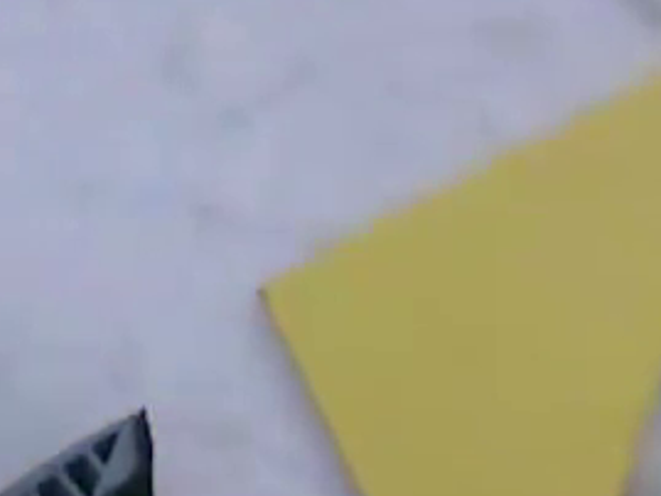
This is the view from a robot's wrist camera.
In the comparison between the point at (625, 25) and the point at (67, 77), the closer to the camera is the point at (625, 25).
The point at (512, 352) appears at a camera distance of 5.6 inches.
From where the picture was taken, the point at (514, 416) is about 5.6 inches away.
